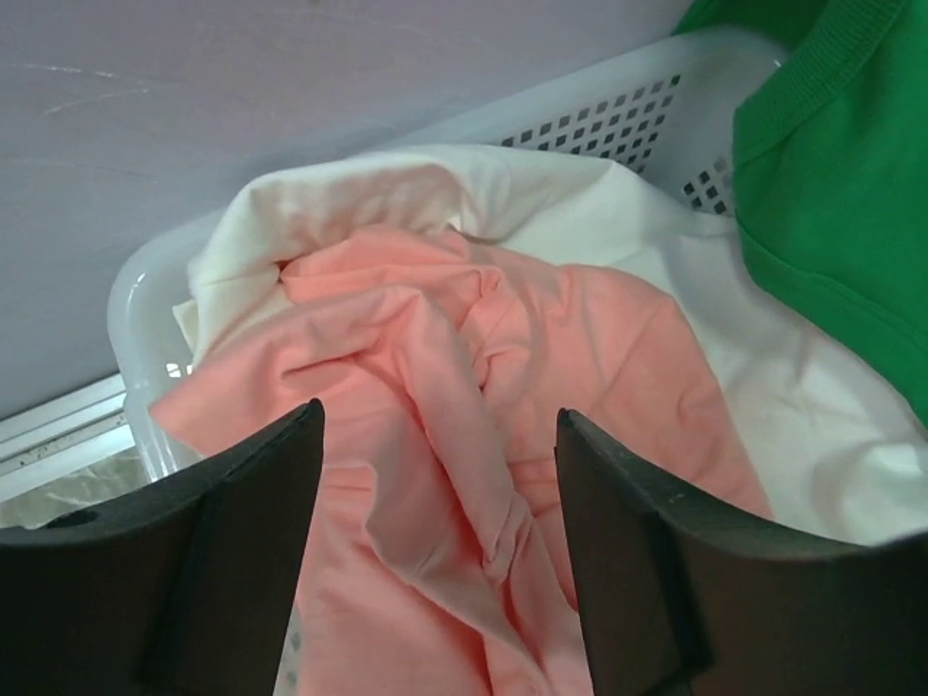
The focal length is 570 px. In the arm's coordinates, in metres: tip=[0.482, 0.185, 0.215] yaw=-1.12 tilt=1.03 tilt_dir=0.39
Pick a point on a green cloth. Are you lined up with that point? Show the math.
Green cloth: pixel (833, 131)
Spot straight below the gripper: (427, 423)
Offset right in the picture ≈ 0.131 m
Offset up in the picture ≈ 0.099 m
Picture right, in the arm's axes = (cos(yaw), sin(yaw)) = (cos(-1.12), sin(-1.12)) = (0.436, -0.900)
Picture up, in the arm's axes = (-sin(yaw), cos(yaw)) = (0.900, 0.436)
Move = offset right × picture right + offset up × picture up = 0.131 × (0.436, -0.900) + 0.099 × (0.900, 0.436) = (0.146, -0.075) m
Goal = tip + move = (0.482, 0.185) + (0.146, -0.075) = (0.628, 0.110) m
Length of the move = √(0.146² + (-0.075)²) = 0.164 m
Lined up (within 0.02 m)? 0.164 ≥ 0.02, so no
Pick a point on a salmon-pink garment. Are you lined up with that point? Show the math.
Salmon-pink garment: pixel (442, 348)
Spot straight below the gripper: (427, 423)
Offset right in the picture ≈ 0.005 m
Offset up in the picture ≈ 0.029 m
Picture right, in the arm's axes = (cos(yaw), sin(yaw)) = (cos(-1.12), sin(-1.12)) = (0.436, -0.900)
Picture up, in the arm's axes = (-sin(yaw), cos(yaw)) = (0.900, 0.436)
Move = offset right × picture right + offset up × picture up = 0.005 × (0.436, -0.900) + 0.029 × (0.900, 0.436) = (0.028, 0.008) m
Goal = tip + move = (0.482, 0.185) + (0.028, 0.008) = (0.510, 0.193) m
Length of the move = √(0.028² + 0.008²) = 0.029 m
Lined up (within 0.02 m)? 0.029 ≥ 0.02, so no
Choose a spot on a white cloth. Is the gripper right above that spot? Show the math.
White cloth: pixel (835, 445)
Spot straight below the gripper: (427, 423)
Offset right in the picture ≈ 0.194 m
Offset up in the picture ≈ -0.007 m
Picture right, in the arm's axes = (cos(yaw), sin(yaw)) = (cos(-1.12), sin(-1.12)) = (0.436, -0.900)
Picture up, in the arm's axes = (-sin(yaw), cos(yaw)) = (0.900, 0.436)
Move = offset right × picture right + offset up × picture up = 0.194 × (0.436, -0.900) + (-0.007) × (0.900, 0.436) = (0.078, -0.178) m
Goal = tip + move = (0.482, 0.185) + (0.078, -0.178) = (0.560, 0.007) m
Length of the move = √(0.078² + (-0.178)²) = 0.194 m
Lined up (within 0.02 m)? 0.194 ≥ 0.02, so no
